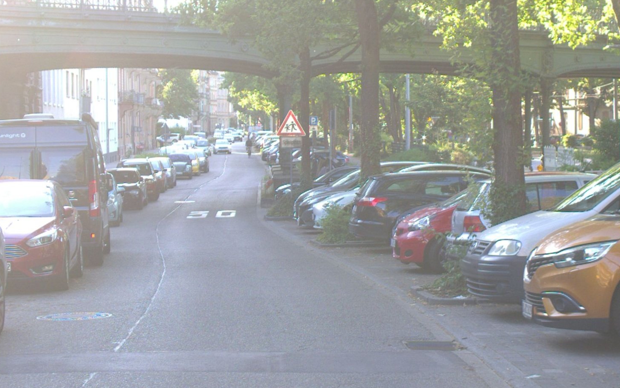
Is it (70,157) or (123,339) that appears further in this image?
(70,157)

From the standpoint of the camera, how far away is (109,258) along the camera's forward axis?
2435 cm

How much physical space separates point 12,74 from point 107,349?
4340 cm

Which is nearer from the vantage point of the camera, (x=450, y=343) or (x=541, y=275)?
(x=541, y=275)

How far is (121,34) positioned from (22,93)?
7.50 m

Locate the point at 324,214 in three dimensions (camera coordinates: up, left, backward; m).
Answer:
(-0.45, -0.31, -31.93)

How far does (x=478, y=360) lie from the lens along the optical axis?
11.7 meters

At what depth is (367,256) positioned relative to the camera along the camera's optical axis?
26.1 m

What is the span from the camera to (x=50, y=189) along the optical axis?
65.5 ft

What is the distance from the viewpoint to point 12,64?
52.4 m

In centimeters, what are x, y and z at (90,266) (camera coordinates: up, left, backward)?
(-108, 327, -2156)

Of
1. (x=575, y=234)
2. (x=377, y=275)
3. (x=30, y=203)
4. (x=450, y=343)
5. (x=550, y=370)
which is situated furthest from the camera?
(x=377, y=275)

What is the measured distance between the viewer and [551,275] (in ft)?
39.4

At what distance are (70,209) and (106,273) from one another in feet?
11.9

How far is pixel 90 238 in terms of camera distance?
21.1m

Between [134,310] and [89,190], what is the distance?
8.39 m

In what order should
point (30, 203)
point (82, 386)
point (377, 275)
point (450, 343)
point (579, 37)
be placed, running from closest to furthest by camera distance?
1. point (82, 386)
2. point (450, 343)
3. point (30, 203)
4. point (377, 275)
5. point (579, 37)

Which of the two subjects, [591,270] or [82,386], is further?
[591,270]

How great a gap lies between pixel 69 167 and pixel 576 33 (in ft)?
111

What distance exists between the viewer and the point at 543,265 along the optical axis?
40.0 feet

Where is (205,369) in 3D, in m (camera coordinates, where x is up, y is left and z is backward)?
(-1.32, 0.80, -11.08)

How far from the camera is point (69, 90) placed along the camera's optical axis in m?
69.5

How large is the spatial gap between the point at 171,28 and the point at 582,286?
38.1 m
